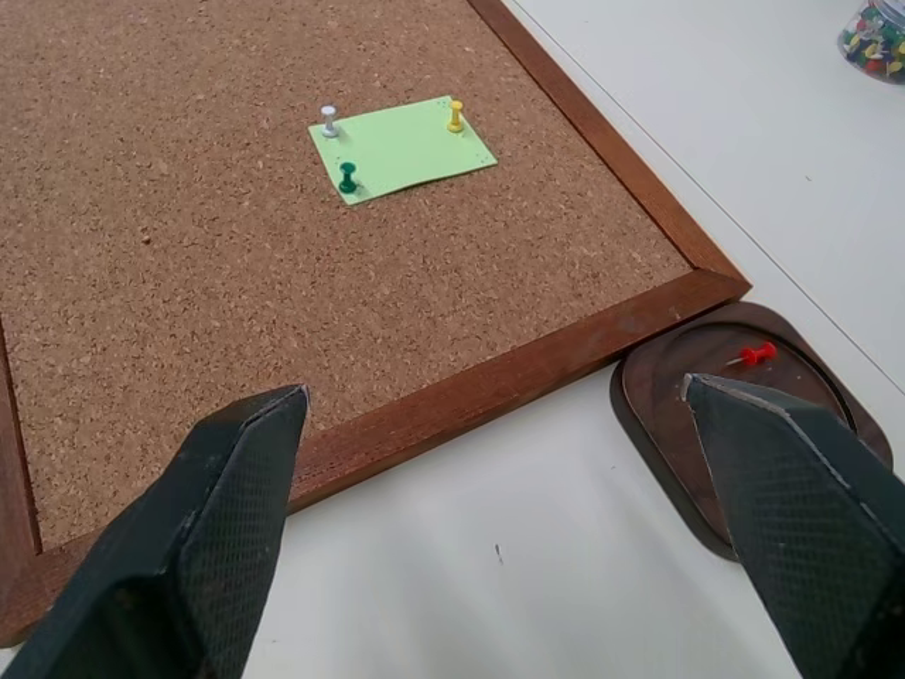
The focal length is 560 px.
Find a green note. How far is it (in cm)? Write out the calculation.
Pixel: (403, 146)
Opposite edges: (326, 167), (471, 126)
Span in the image = sqrt((471 - 326)^2 + (167 - 126)^2) = 151 px
True span ≈ 7.4 cm
Depth = focal length * true span / span in the image = 560 * 7.4 / 151 = 27.4 cm
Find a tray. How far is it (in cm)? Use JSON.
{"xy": [665, 425], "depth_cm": 20.4}
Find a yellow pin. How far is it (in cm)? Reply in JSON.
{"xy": [456, 115], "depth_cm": 26.3}
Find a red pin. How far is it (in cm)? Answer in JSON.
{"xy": [758, 352], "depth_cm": 22.2}
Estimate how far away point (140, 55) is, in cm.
27.0
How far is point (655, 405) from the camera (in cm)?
20.8
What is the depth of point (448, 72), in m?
0.290
